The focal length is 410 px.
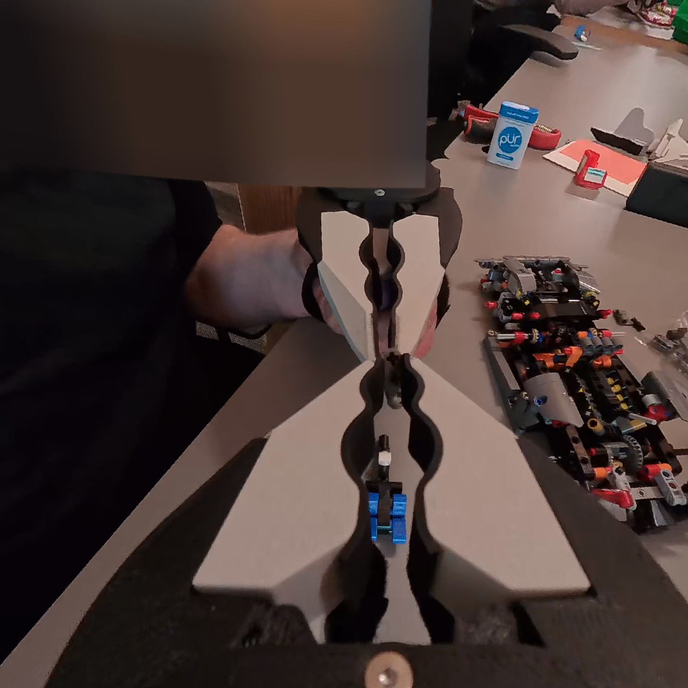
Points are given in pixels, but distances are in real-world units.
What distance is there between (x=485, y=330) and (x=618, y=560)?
327 millimetres

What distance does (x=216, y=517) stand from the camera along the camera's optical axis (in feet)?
0.243

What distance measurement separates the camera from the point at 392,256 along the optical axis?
22.2 centimetres

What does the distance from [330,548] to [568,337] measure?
1.025 feet

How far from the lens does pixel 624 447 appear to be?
0.254 m

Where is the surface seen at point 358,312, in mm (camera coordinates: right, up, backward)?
(8, 12, -183)

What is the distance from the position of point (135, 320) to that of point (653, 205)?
621mm

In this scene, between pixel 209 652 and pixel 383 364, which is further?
pixel 383 364

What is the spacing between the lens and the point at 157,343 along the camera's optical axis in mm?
328

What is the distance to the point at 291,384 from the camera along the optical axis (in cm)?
32.2

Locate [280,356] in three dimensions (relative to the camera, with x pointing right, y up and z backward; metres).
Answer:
(-0.049, -0.013, -0.342)

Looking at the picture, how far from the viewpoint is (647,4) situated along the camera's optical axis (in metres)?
1.352

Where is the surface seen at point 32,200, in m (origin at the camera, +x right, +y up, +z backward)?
(-0.160, 0.071, -0.248)

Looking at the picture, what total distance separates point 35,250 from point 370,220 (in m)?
0.180

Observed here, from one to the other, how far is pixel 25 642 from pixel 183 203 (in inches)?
12.16

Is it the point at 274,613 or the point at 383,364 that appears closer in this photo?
the point at 274,613

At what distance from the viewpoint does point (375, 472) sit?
0.269 m

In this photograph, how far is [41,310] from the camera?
25.2cm

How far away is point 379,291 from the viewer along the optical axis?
0.255 m
